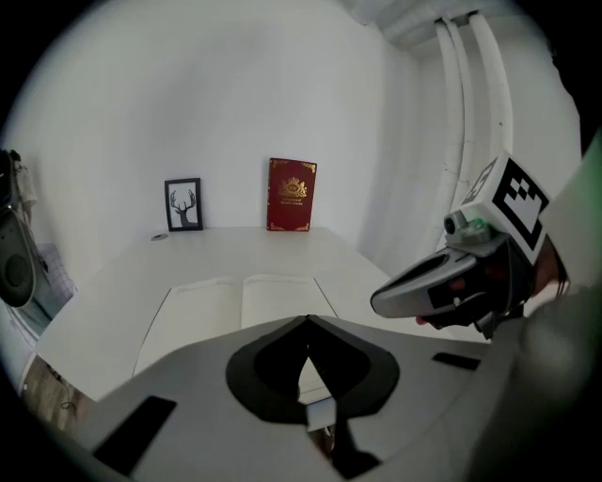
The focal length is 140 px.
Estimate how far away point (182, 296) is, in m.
0.202
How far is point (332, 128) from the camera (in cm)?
48.8
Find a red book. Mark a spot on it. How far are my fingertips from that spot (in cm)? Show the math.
Where the fingertips would meet: at (313, 307), depth ≈ 11.0 cm
Red book: at (292, 181), depth ≈ 50.0 cm
Forward = object depth - fingertip depth = 50.0 - 11.0 = 39.0 cm
Right of the fingertips ≈ -5.1 cm
Down from the fingertips ≈ -28.0 cm
Straight-line distance = √(forward² + right² + down²) = √(39.0² + (-5.1)² + (-28.0)²) = 48.3 cm
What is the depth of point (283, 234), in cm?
53.1
